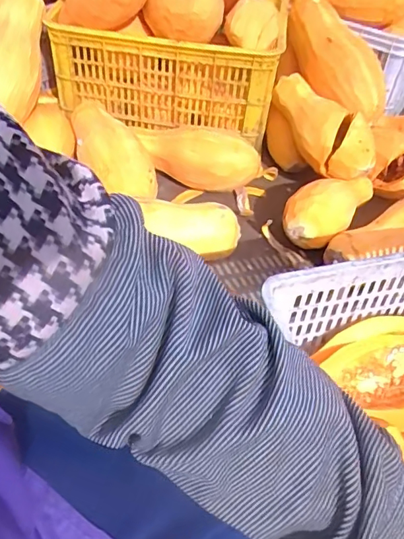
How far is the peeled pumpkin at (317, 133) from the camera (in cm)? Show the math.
Opposite edges: (272, 99), (374, 166)
Physical span: about 26.1 cm
Span in pixels = sqrt((374 - 272)^2 + (166 - 99)^2) = 122 px
Focal length: about 490 px
Distance = focal length * physical span / span in pixels = 490 * 26.1 / 122 = 104.8 cm
